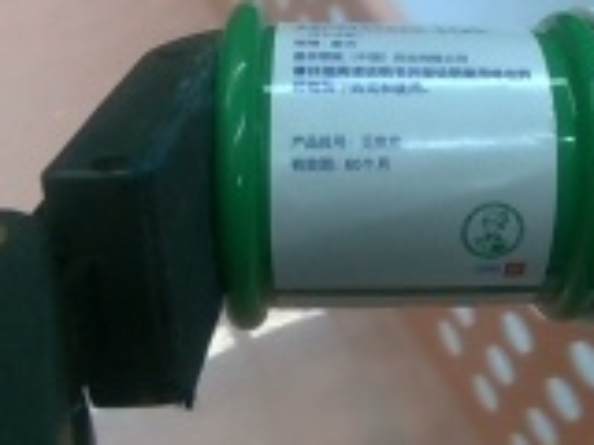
**Question:** Is pixel 581,276 set back farther from the camera than pixel 284,16?
**Answer:** Nope.

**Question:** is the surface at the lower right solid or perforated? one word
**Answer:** Perforated

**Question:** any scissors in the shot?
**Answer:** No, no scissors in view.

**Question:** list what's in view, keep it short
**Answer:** Green-rimmed container with white label, black gripper, orange perforated surface

**Question:** Estimate the true distance between pixel 1,53 and pixel 284,16. Answer in inches. Digits only.
**Answer:** 4.1

**Question:** Give an estimate of the distance between the point at 465,161 and pixel 428,279. Answer in inches. Digits only.
**Answer:** 0.6

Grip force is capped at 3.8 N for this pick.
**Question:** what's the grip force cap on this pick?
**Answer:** The grip force cap is 3.8 N.

**Question:** I'm wondering how far pixel 581,276 is from pixel 358,268. Answer in inches. Digits only.
**Answer:** 1.1

